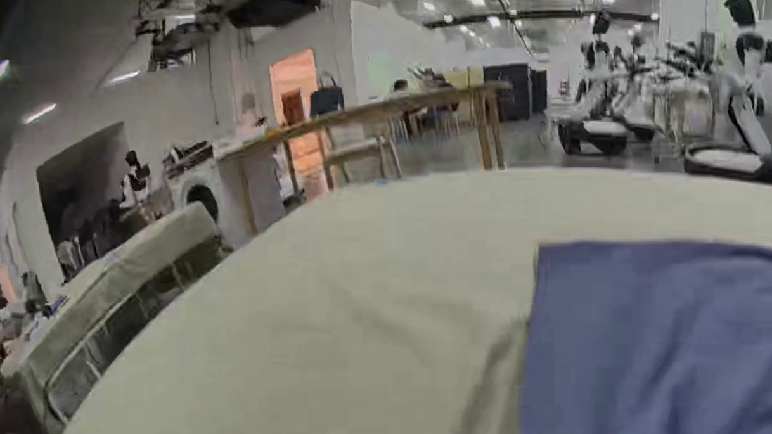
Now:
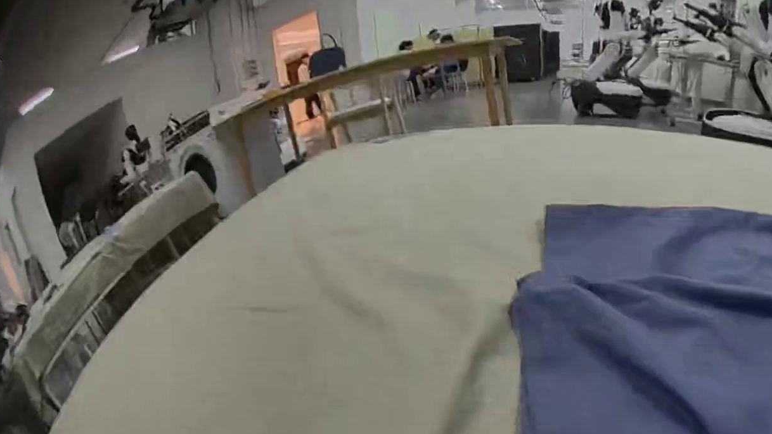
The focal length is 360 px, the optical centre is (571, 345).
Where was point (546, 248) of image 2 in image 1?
[540, 282]
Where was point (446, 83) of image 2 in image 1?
[438, 122]
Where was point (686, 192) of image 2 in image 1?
[664, 229]
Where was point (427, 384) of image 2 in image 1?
[447, 392]
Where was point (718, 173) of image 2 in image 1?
[695, 209]
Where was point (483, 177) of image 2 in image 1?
[482, 218]
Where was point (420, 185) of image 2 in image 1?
[425, 226]
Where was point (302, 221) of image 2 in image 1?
[315, 256]
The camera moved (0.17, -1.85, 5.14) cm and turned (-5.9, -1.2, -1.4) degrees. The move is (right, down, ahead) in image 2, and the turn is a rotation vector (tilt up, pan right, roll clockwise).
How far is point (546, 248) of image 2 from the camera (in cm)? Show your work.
Match in image 1: (540, 282)
Lens distortion: small
Corrected for the turn = (540, 282) rotated by (5.9, 1.2, 1.4) degrees = (549, 242)
Disparity in y = 242 − 248 = -6 px, too small to triangulate
Depth ≈ 33.5 cm
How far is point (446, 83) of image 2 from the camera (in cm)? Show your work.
Match in image 1: (438, 122)
Lens distortion: too large to triangulate
Depth ≈ 490.7 cm
